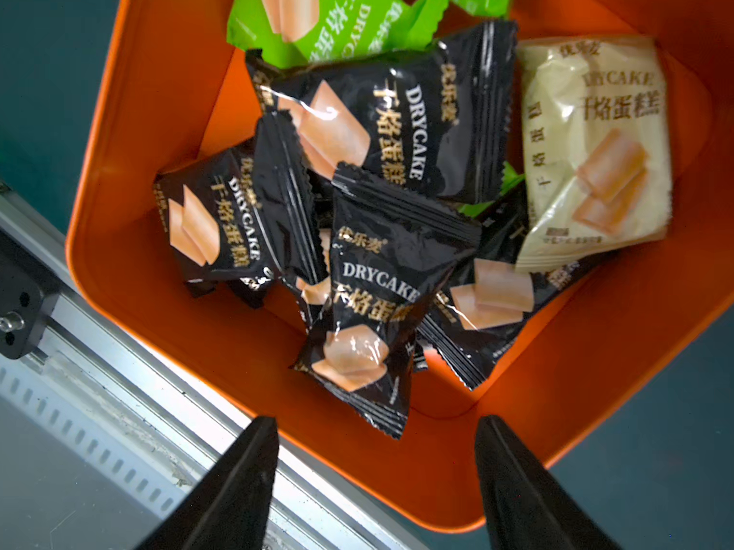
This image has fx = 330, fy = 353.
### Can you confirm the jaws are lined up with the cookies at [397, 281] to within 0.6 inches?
no

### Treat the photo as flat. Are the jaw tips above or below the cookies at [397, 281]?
below

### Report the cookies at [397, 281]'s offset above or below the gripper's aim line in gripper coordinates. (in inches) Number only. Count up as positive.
1.2

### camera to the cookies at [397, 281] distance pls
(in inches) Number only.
4.5

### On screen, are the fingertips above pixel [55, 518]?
yes

